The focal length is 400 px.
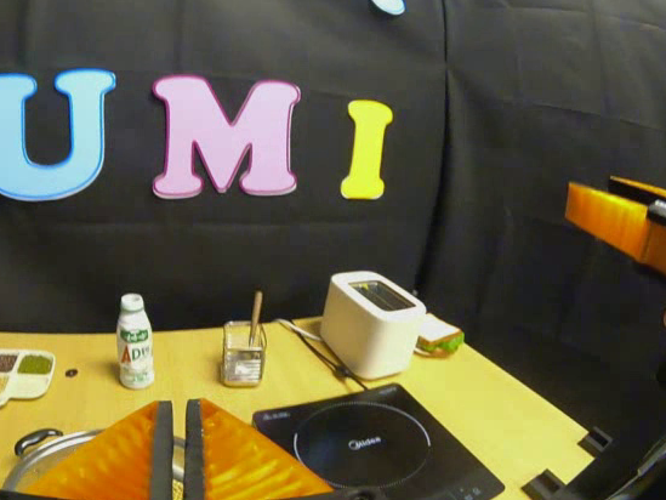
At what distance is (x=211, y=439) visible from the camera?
111mm

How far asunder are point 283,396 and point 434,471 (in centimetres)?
33.3

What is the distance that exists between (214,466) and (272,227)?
88.6 cm

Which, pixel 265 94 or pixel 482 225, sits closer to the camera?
pixel 265 94

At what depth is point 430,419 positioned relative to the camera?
0.553 meters

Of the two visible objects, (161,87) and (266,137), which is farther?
(266,137)

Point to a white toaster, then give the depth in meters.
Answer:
[371,337], 0.706 meters

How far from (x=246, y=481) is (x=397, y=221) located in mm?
1132

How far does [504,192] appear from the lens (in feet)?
3.752

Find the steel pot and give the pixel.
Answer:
(38, 461)

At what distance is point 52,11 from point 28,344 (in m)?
0.855

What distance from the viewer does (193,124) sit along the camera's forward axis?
0.777 m

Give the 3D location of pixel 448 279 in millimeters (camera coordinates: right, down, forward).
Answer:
(406, 115, 1303)

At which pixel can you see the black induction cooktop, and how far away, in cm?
(377,454), 47.6 cm

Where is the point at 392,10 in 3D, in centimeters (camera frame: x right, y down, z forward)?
(26.6, -78.8, 98.2)

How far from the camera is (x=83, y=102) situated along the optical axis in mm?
622

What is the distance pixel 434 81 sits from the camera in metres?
1.137

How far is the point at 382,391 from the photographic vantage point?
620 millimetres

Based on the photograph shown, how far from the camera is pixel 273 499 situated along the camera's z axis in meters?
0.080

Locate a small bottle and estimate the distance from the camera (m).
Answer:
[134, 356], 0.572 m

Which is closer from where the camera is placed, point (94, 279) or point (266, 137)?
point (94, 279)
